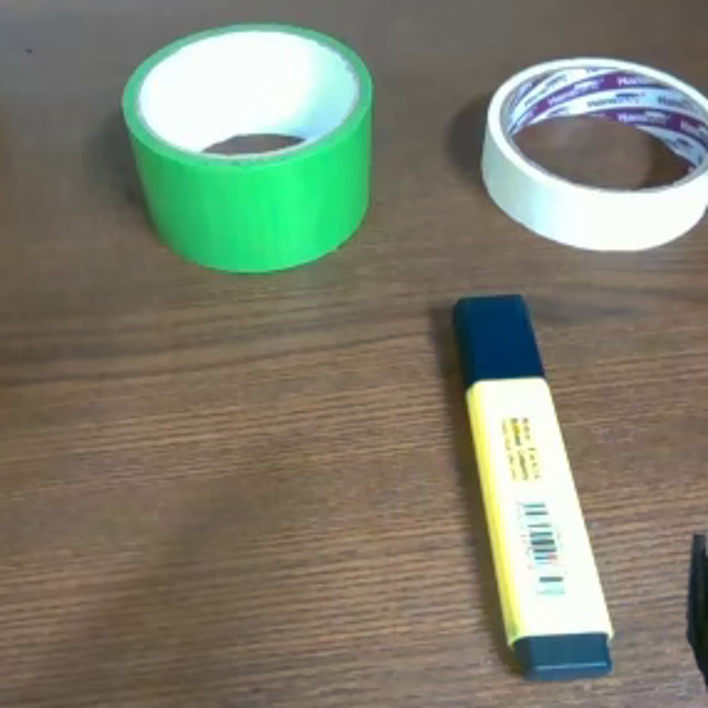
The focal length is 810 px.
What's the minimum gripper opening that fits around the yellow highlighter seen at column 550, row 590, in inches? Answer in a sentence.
The real width of the yellow highlighter seen at column 550, row 590 is roughly 1.0 inches.
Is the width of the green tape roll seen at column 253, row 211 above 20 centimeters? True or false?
false
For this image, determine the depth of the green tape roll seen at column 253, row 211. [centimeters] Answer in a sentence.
The z-distance from the camera to the green tape roll seen at column 253, row 211 is 27.7 centimeters.
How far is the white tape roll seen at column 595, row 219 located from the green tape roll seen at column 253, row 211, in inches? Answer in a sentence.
The green tape roll seen at column 253, row 211 lies at a distance from the white tape roll seen at column 595, row 219 of about 4.9 inches.
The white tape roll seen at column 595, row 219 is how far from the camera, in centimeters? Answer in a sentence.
The distance from the camera to the white tape roll seen at column 595, row 219 is 29.2 centimeters.
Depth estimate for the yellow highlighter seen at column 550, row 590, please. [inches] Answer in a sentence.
In camera coordinates, the yellow highlighter seen at column 550, row 590 has a depth of 8.0 inches.
